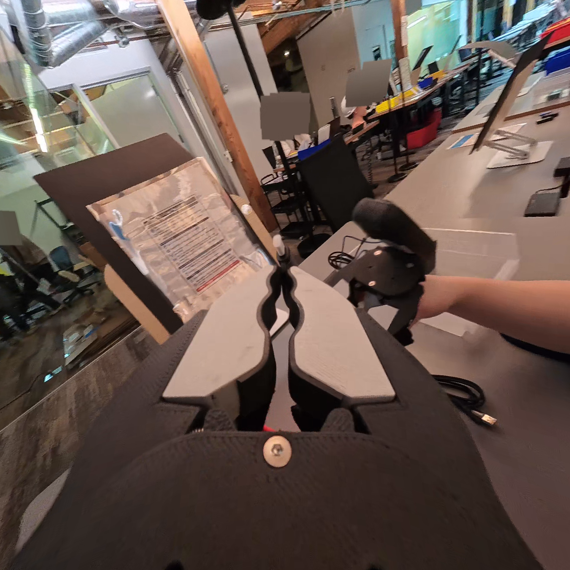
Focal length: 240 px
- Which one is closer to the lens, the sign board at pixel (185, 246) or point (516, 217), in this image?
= sign board at pixel (185, 246)
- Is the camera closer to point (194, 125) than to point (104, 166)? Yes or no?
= no
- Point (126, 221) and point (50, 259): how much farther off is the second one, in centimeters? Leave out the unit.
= 397.7
